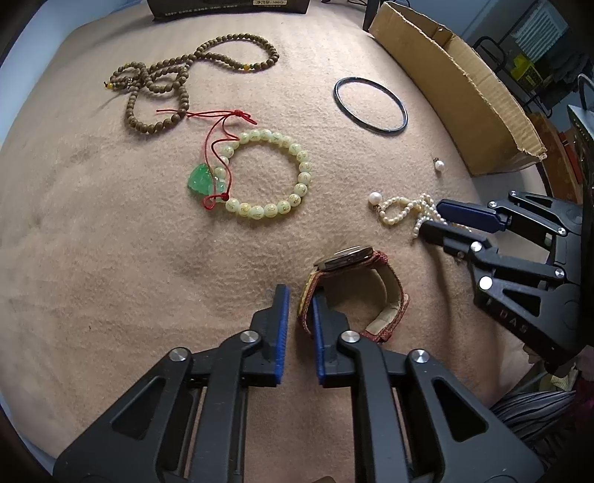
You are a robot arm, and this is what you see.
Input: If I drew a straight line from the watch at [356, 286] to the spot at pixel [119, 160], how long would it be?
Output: 18.3 cm
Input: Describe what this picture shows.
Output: Black robot grippers reach over a beige cloth-like surface where a wristwatch and several pieces of beaded jewelry are laid out near a cardboard box.
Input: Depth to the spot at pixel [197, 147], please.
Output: 13.3 cm
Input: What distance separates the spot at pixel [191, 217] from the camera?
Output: 12.2 cm
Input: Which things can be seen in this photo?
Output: A brown beaded strand, a pale beaded bracelet, a green pendant on a red cord, a dark ring-shaped bangle, pearl-like jewelry, a wristwatch, a cardboard box and black robot grippers are in view.
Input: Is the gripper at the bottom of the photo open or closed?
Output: Slightly open
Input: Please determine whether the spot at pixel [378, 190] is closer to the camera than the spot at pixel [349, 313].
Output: No
